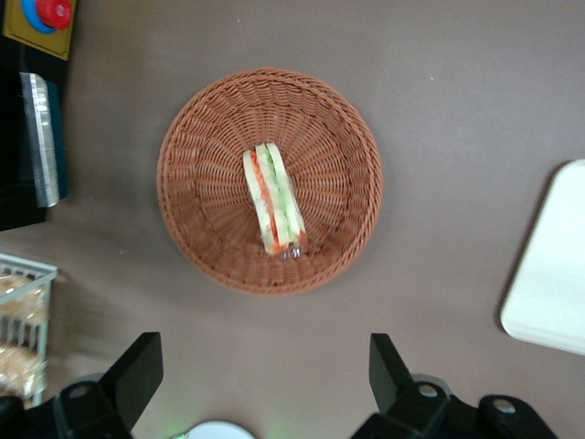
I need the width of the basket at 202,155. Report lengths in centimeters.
29.3 centimeters
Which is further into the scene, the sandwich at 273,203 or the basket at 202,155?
The basket, it's more distant.
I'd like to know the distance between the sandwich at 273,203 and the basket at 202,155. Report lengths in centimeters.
15.6 centimeters or so.
